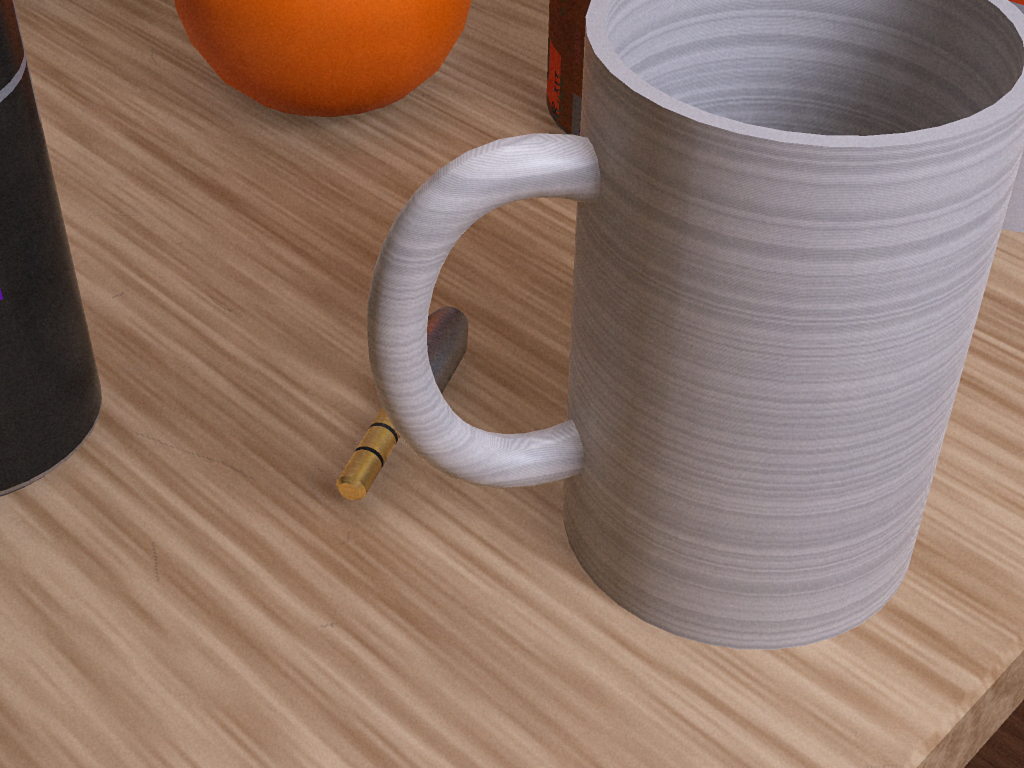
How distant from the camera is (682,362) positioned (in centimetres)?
22.7

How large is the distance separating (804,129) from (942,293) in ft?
0.198

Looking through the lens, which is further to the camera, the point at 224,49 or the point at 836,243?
the point at 224,49

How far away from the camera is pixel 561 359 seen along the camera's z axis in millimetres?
326

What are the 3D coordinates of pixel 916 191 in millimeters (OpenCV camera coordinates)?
(56, -27, 202)

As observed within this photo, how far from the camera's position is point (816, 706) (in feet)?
0.833

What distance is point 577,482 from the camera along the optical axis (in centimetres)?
26.9

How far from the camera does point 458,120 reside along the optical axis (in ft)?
1.331

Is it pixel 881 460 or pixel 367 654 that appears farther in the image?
pixel 367 654

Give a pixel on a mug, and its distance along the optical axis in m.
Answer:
[741, 298], 0.214 m

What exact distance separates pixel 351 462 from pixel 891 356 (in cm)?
11.2

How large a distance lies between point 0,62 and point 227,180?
0.450ft

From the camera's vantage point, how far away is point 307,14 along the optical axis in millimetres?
358

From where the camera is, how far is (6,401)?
0.899 ft

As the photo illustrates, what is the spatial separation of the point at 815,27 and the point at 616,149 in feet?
0.199

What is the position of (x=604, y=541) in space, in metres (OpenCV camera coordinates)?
(0.017, 0.029, 0.265)

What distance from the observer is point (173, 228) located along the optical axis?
1.193 ft

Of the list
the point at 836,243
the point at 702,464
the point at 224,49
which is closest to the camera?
the point at 836,243
